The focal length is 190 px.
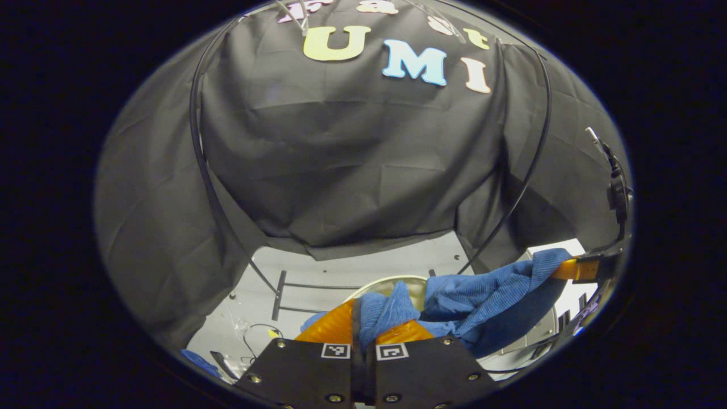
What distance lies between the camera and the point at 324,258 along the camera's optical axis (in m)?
1.010

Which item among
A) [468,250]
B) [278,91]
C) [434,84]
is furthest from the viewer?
[468,250]

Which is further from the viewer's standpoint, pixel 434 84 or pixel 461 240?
pixel 461 240

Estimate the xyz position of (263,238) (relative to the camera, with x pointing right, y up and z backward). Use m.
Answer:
(-0.614, -0.215, -0.990)

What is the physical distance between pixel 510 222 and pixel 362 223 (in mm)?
1004

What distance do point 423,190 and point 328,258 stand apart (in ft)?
2.371

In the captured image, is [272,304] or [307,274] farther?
[307,274]

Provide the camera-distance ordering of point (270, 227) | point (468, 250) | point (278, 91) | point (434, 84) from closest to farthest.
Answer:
point (278, 91) < point (434, 84) < point (270, 227) < point (468, 250)

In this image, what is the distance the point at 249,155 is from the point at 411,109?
813 mm

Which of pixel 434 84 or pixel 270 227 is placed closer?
pixel 434 84

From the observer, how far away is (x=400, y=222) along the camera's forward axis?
1.112 meters

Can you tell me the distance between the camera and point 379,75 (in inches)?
24.52

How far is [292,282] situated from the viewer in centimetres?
84.0

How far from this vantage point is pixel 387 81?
647mm

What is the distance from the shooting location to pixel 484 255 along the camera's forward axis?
1.057 meters

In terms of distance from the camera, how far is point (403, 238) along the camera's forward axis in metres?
1.190

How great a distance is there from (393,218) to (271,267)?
0.795 meters

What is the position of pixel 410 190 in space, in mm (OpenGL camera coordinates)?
(276, 111, -1000)

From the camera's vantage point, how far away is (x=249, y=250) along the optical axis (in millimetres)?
885

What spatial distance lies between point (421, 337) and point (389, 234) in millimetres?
1086

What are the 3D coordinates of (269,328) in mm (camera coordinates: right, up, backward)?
(-435, -643, -581)

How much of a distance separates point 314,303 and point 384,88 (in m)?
1.214

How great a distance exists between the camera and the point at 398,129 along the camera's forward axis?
0.802 m
